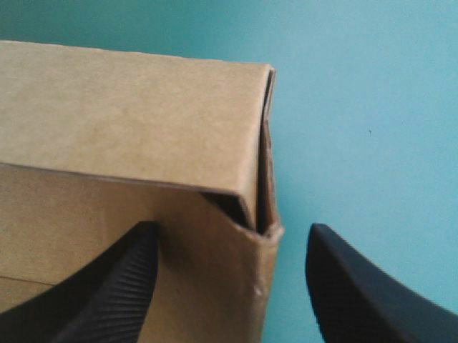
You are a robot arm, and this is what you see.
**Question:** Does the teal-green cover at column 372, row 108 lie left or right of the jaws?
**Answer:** The side of the gripper that the teal-green cover at column 372, row 108 is on is the right.

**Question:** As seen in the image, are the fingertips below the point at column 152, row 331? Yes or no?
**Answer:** No.

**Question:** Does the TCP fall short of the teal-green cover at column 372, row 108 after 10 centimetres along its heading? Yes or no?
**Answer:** Yes.

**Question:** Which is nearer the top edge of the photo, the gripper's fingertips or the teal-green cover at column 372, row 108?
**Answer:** The teal-green cover at column 372, row 108 is nearer the top of the photo than the gripper's fingertips.

